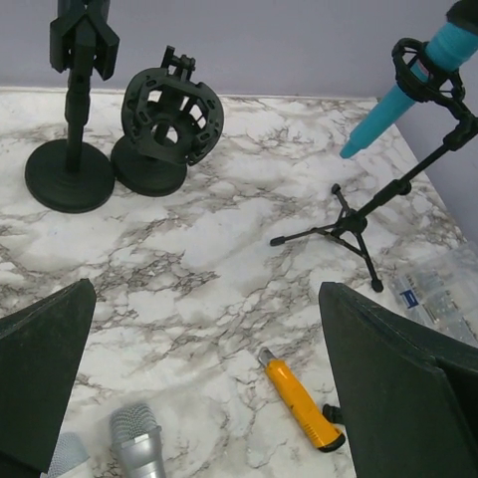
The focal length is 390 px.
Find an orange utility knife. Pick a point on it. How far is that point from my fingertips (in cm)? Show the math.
Where the fingertips would meet: pixel (208, 293), depth ≈ 14.9 cm
Orange utility knife: pixel (328, 438), depth ≈ 45.4 cm
Forward = object depth − fingertip depth = 45.4 − 14.9 = 30.5 cm
Right of the fingertips ≈ 12.7 cm
Down from the fingertips ≈ 21.0 cm
Total distance = √(forward² + right² + down²) = √(30.5² + 12.7² + 21.0²) = 39.1 cm
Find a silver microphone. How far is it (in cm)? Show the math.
Location: (135, 432)
Edges: (113, 444), (160, 439)
Apparent span = √((160 − 113)² + (444 − 439)²) = 47 px
True span ≈ 4.4 cm
Depth = focal length × true span ÷ apparent span = 390 × 4.4 ÷ 47 = 36.5 cm
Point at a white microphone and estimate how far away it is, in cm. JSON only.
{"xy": [69, 463], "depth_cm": 33.6}
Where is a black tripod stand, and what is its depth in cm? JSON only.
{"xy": [353, 221], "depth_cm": 57.2}
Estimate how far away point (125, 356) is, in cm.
43.7
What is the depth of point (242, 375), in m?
0.476
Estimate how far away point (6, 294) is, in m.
0.419
